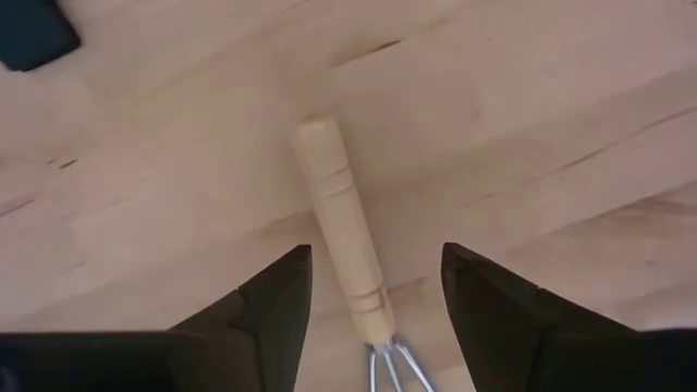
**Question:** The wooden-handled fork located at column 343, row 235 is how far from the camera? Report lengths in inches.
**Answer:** about 5.1 in

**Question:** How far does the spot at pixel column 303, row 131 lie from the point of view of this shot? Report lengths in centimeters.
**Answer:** about 11.9 cm

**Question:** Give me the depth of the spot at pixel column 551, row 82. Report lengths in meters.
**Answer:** about 0.133 m

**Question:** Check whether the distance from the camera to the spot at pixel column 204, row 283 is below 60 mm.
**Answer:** no

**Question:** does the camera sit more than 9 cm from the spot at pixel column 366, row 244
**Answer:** yes

